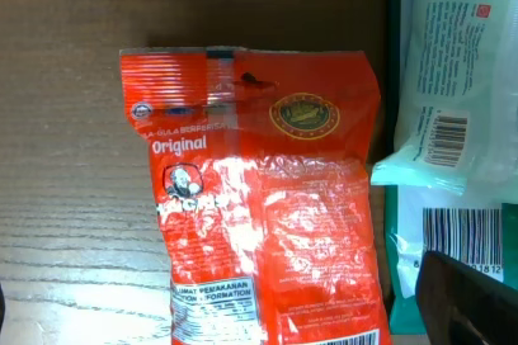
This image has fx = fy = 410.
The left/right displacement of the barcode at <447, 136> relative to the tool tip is 0.107m right.
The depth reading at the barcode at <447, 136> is 0.178m.
